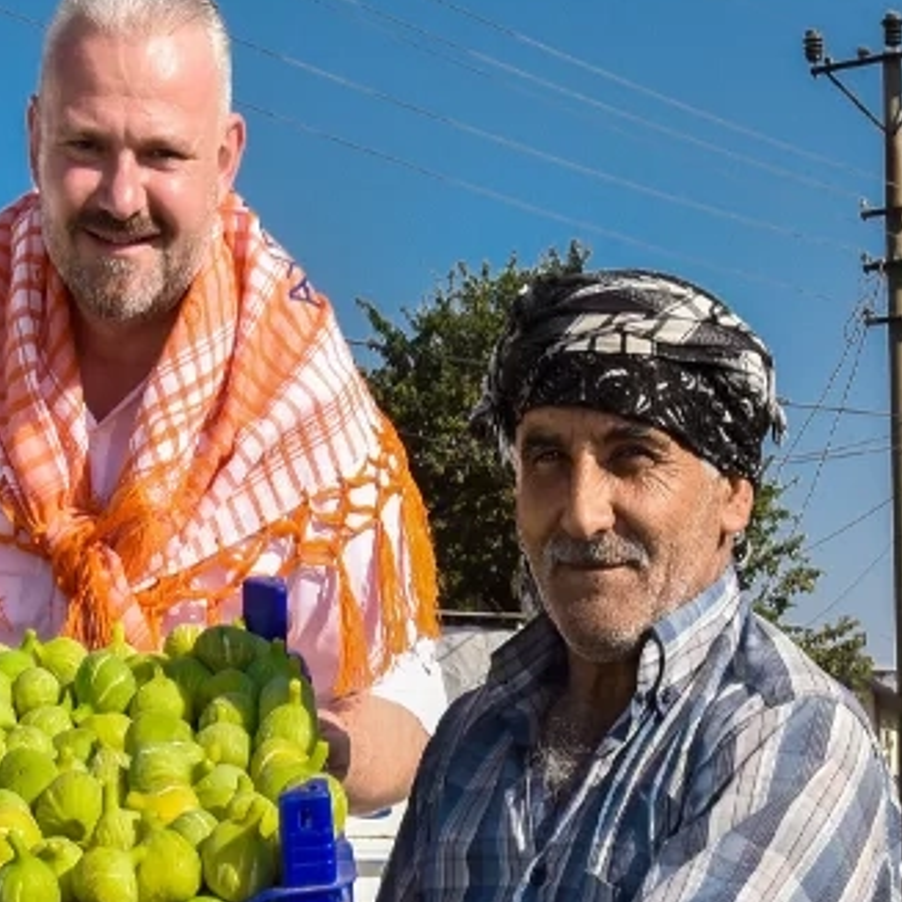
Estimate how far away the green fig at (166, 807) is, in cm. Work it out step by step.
Edges: (126, 807), (198, 798)
Real size ≈ 7.0 cm
Apparent size = sqrt((198 - 126)^2 + (807 - 798)^2) = 73 px
Focal length ≈ 2220 px
Depth = focal length * real size / apparent size = 2220 * 7.0 / 73 = 212.9 cm
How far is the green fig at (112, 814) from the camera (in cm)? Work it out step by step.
Edges: (116, 768), (95, 847)
Real size ≈ 7.9 cm
Apparent size = sqrt((116 - 95)^2 + (847 - 768)^2) = 82 px
Depth = focal length * real size / apparent size = 2220 * 7.9 / 82 = 213.9 cm
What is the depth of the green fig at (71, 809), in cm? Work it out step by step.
Edges: (76, 767), (76, 841)
Real size ≈ 7.3 cm
Apparent size = 841 - 767 = 74 px
Depth = focal length * real size / apparent size = 2220 * 7.3 / 74 = 219.0 cm
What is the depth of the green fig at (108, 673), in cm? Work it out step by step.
Edges: (117, 642), (116, 713)
Real size ≈ 7.6 cm
Apparent size = sqrt((117 - 116)^2 + (713 - 642)^2) = 71 px
Depth = focal length * real size / apparent size = 2220 * 7.6 / 71 = 237.6 cm
